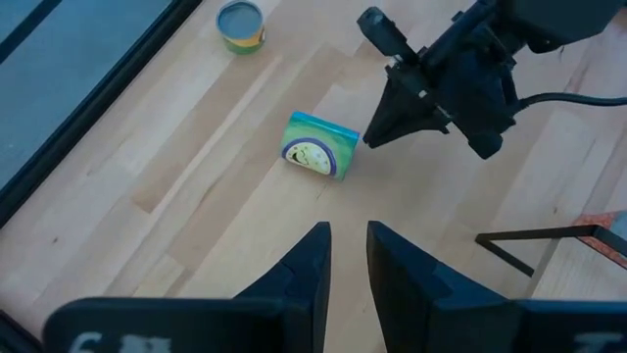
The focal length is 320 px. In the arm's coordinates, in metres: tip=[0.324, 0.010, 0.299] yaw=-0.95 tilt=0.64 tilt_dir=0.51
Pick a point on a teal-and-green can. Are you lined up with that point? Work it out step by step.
Teal-and-green can: pixel (318, 147)
Spot straight below the gripper: (305, 262)
Offset right in the picture ~ 0.011 m
Offset up in the picture ~ 0.129 m
Picture right, in the arm's axes = (cos(yaw), sin(yaw)) = (cos(-0.95), sin(-0.95)) = (0.582, -0.813)
Picture up, in the arm's axes = (-sin(yaw), cos(yaw)) = (0.813, 0.582)
Move = offset right * picture right + offset up * picture up = 0.011 * (0.582, -0.813) + 0.129 * (0.813, 0.582) = (0.111, 0.066) m
Target = tip + move = (0.324, 0.010) + (0.111, 0.066) = (0.435, 0.076) m
Length of the move = sqrt(0.111**2 + 0.066**2) = 0.129 m
Lined up (within 0.02 m)? 0.129 >= 0.02, so no
